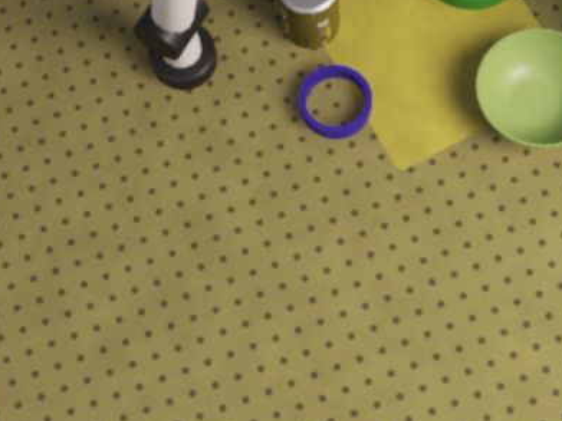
Need depth of the bowl at (541,88) from the camera. -> The distance from the camera to the bowl at (541,88) comes out to 4.8 ft.
Tell me the distance from the camera to the can at (309,3). -> The depth of the can at (309,3) is 4.6 ft.
Let me know the depth of the spot at pixel (489,109). -> The spot at pixel (489,109) has a depth from the camera of 4.7 ft.
Give the depth of the spot at pixel (315,29) relative to the camera. -> The scene depth at the spot at pixel (315,29) is 4.7 ft.
The can at (309,3) to the bowl at (541,88), how far? -> Between the can at (309,3) and the bowl at (541,88), the distance is 1.0 ft.
Give the depth of the spot at pixel (558,36) relative to the camera. -> The camera is separated from the spot at pixel (558,36) by 4.7 ft.
For this image, determine the depth of the spot at pixel (395,186). -> In camera coordinates, the spot at pixel (395,186) has a depth of 4.7 ft.
Say the depth of the spot at pixel (554,247). -> The spot at pixel (554,247) lies at roughly 4.6 ft from the camera.
